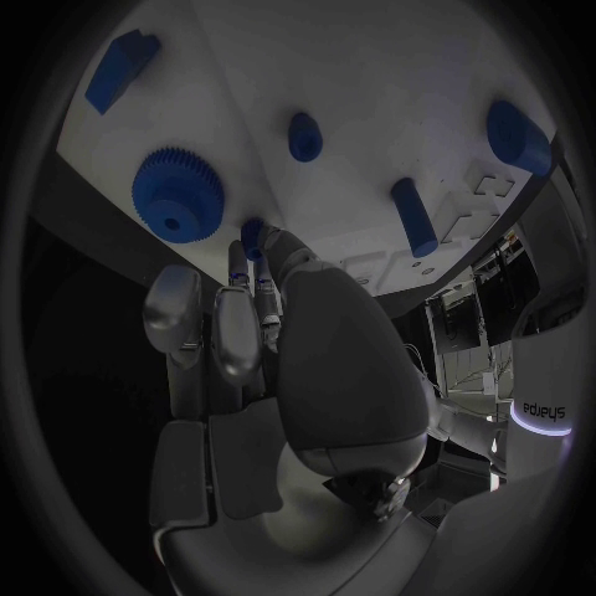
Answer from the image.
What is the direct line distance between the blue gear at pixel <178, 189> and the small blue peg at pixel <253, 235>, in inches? It's about 2.4 inches.
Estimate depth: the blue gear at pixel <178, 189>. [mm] Around 72 millimetres.
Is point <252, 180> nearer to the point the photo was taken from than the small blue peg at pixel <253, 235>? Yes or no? yes
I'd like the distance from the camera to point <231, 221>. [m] 0.120 metres.
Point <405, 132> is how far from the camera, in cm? Estimated at 5.5 centimetres.
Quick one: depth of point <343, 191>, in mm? Depth: 91 millimetres.
